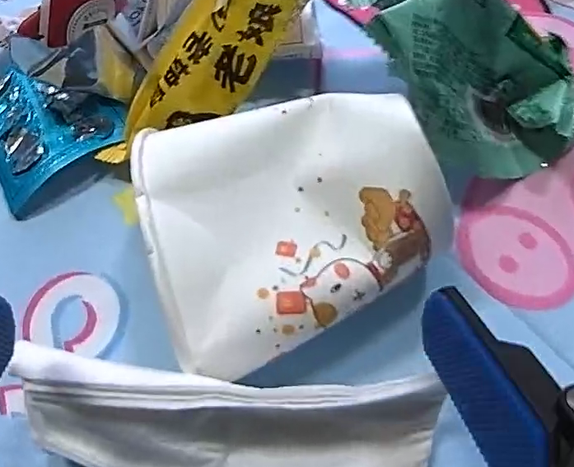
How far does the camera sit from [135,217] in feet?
0.613

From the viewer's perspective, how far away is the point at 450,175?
0.590 ft

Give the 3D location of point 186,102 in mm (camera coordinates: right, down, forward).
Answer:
(-36, -47, 175)

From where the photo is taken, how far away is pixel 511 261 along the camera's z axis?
0.521 ft

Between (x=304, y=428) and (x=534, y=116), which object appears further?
(x=534, y=116)

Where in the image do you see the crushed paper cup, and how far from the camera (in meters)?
[286, 229], 0.134 meters

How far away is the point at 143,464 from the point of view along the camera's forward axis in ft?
0.427

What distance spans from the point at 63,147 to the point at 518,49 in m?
0.182

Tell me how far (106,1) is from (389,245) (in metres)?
0.143

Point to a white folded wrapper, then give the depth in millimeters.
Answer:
(236, 443), 127 millimeters

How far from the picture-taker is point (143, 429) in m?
0.125

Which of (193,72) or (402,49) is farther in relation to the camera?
(193,72)

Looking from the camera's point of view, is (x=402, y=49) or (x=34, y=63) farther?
(x=34, y=63)

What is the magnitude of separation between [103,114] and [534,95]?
0.178 meters

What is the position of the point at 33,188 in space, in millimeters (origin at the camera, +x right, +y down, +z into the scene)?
(-102, -16, 186)

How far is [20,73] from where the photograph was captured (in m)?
0.226

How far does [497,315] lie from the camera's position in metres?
0.150

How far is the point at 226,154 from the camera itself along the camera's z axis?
5.54 inches

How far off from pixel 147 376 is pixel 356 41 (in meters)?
0.177
